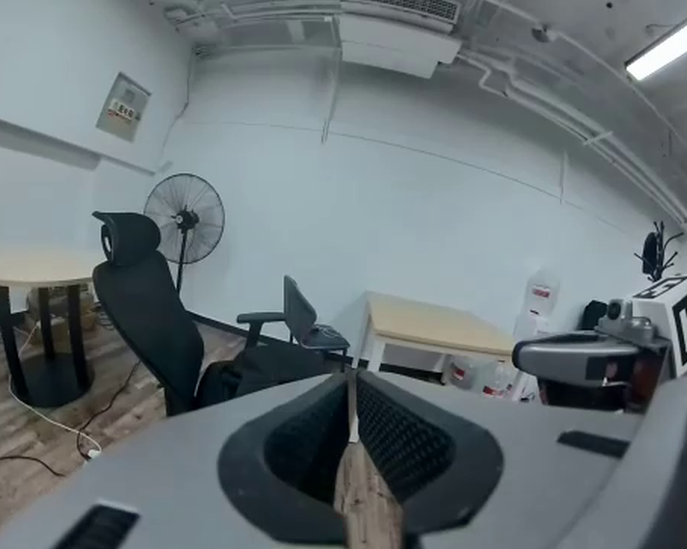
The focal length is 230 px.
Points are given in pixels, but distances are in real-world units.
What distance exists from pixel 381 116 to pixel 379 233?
1.146m

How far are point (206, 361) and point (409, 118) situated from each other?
9.276ft

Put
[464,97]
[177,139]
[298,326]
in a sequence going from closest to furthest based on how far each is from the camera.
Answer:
[298,326] < [464,97] < [177,139]

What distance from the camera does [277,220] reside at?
2.048m

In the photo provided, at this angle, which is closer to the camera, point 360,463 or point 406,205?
point 360,463

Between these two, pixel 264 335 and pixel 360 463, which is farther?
pixel 264 335

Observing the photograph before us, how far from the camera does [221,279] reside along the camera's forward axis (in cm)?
214.9

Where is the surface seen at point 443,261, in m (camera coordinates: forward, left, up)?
(2.000, -0.922, 0.111)

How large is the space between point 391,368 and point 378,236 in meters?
1.284

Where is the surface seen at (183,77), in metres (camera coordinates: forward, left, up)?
(1.746, 1.870, 2.228)

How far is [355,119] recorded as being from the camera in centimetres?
189.0

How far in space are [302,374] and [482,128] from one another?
8.568 ft

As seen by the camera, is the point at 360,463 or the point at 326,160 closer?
the point at 360,463

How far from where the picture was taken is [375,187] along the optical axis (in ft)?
6.431

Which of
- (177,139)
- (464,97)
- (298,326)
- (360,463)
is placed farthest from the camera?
(177,139)

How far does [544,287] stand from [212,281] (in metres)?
3.285

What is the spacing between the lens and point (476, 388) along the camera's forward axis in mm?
1694

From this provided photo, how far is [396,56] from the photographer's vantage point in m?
1.468

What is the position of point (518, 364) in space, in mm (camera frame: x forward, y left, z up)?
(157, -145, -78)

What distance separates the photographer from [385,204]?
1.972m

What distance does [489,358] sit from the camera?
107.5 cm

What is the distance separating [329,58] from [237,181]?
1651mm

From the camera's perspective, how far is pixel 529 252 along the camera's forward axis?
6.310 feet
